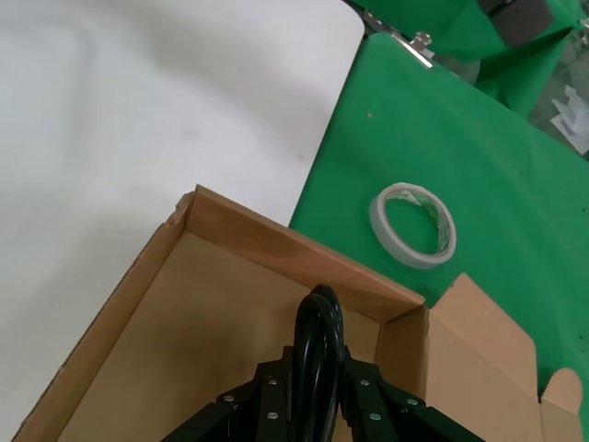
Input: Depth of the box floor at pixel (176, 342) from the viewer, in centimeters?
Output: Somewhere near 22.7 cm.
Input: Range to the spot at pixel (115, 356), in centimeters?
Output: 21.1 cm, roughly.
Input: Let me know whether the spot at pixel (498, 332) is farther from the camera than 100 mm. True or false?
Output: true
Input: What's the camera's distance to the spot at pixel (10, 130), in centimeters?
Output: The camera is 25.1 cm from the spot at pixel (10, 130).
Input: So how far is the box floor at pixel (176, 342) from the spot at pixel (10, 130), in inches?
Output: That's roughly 7.5 in.
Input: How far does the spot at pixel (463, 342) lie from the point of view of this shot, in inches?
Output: It's roughly 10.5 in from the lens.
